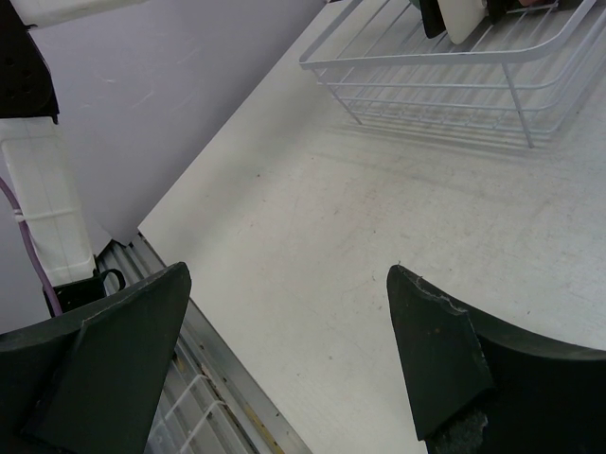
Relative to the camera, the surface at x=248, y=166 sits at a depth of 63.8 cm.
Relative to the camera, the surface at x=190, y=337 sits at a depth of 48.4 cm.
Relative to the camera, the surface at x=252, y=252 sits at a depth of 50.5 cm.
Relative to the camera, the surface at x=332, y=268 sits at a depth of 40.8 cm.
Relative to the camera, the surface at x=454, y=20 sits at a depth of 43.4 cm.
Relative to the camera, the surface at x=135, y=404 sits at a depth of 10.2 cm.
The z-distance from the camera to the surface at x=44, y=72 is 35.3 cm.
